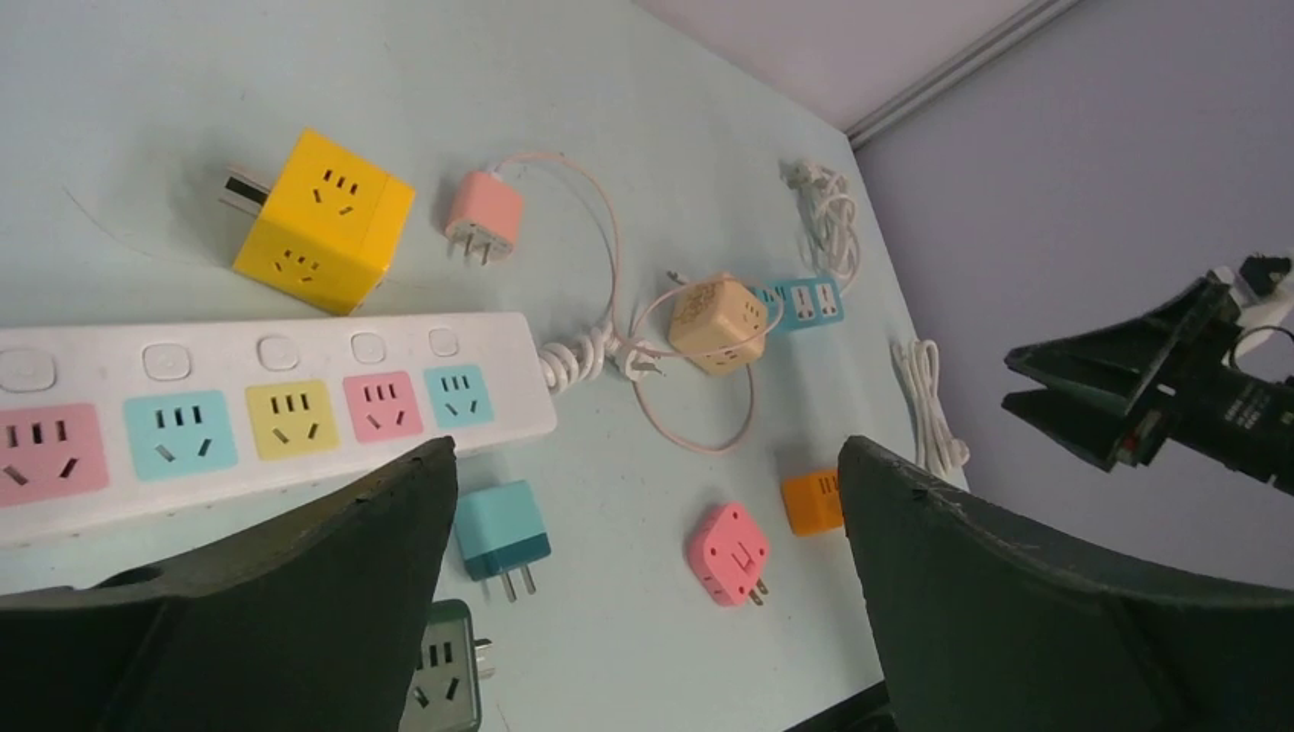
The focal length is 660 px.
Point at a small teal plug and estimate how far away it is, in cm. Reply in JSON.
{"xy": [501, 532], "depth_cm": 34.4}
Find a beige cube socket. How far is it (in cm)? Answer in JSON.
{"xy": [721, 313], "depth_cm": 49.7}
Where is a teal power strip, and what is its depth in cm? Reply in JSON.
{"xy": [811, 296], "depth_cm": 65.4}
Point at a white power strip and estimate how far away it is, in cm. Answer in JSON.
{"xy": [164, 418], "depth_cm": 25.8}
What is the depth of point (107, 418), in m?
0.246
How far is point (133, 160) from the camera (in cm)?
31.1
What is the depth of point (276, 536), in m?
0.088
